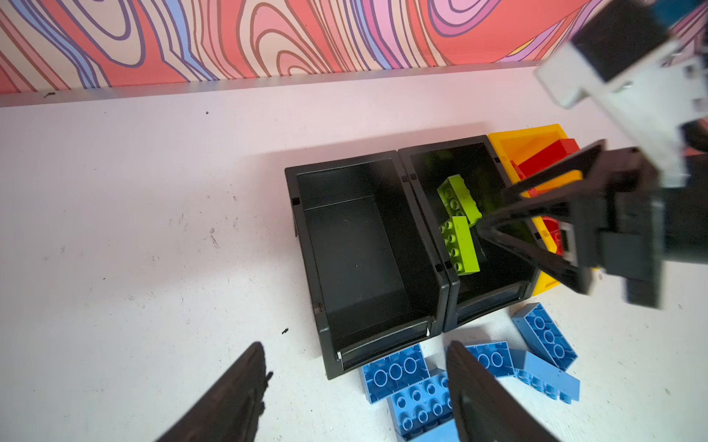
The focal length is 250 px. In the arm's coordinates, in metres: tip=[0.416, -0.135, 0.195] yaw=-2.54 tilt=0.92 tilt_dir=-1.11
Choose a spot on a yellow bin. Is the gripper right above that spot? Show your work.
Yellow bin: at (517, 144)
Spot straight below the gripper: (327, 351)
Error right in the image ≈ 0.236 m
Error up in the image ≈ 0.220 m
Image right, in the arm's axes = (cos(yaw), sin(yaw)) = (cos(-2.54), sin(-2.54)) = (-0.824, -0.566)
Image up, in the arm's axes = (-sin(yaw), cos(yaw)) = (0.566, -0.824)
Move = error right × image right + error up × image up = 0.236 × (-0.824, -0.566) + 0.220 × (0.566, -0.824) = (-0.070, -0.315) m
Goal = tip + move = (0.416, -0.135) + (-0.070, -0.315) = (0.346, -0.450) m
Distance to move = √((-0.070)² + (-0.315)²) = 0.323 m
Lined up (within 0.02 m)? 0.323 ≥ 0.02, so no
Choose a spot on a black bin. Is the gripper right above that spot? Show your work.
Black bin: at (374, 269)
Spot straight below the gripper: (327, 351)
Error right in the image ≈ 0.058 m
Error up in the image ≈ 0.079 m
Image right, in the arm's axes = (cos(yaw), sin(yaw)) = (cos(-2.54), sin(-2.54)) = (-0.824, -0.566)
Image up, in the arm's axes = (-sin(yaw), cos(yaw)) = (0.566, -0.824)
Move = error right × image right + error up × image up = 0.058 × (-0.824, -0.566) + 0.079 × (0.566, -0.824) = (-0.003, -0.098) m
Goal = tip + move = (0.416, -0.135) + (-0.003, -0.098) = (0.413, -0.233) m
Distance to move = √((-0.003)² + (-0.098)²) = 0.098 m
Lined up (within 0.02 m)? 0.098 ≥ 0.02, so no
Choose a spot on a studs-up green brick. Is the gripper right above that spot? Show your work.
Studs-up green brick: at (455, 229)
Spot straight below the gripper: (327, 351)
Error right in the image ≈ 0.150 m
Error up in the image ≈ 0.119 m
Image right, in the arm's axes = (cos(yaw), sin(yaw)) = (cos(-2.54), sin(-2.54)) = (-0.824, -0.566)
Image up, in the arm's axes = (-sin(yaw), cos(yaw)) = (0.566, -0.824)
Move = error right × image right + error up × image up = 0.150 × (-0.824, -0.566) + 0.119 × (0.566, -0.824) = (-0.056, -0.183) m
Goal = tip + move = (0.416, -0.135) + (-0.056, -0.183) = (0.360, -0.318) m
Distance to move = √((-0.056)² + (-0.183)²) = 0.191 m
Lined up (within 0.02 m)? 0.191 ≥ 0.02, so no
